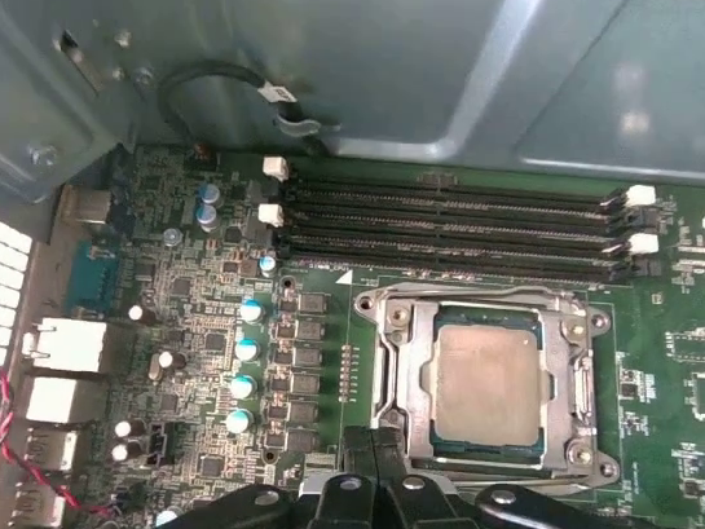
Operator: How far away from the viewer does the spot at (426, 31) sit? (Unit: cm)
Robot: Approx. 15.0 cm
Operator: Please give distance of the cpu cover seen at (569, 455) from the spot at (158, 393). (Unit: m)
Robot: Approx. 0.155 m
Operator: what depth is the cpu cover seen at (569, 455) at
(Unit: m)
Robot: Approx. 0.190 m
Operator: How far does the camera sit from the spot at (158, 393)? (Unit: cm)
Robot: Approx. 19.6 cm
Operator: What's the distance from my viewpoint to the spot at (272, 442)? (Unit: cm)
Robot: Approx. 19.3 cm
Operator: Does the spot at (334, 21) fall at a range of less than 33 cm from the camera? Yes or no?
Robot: Yes
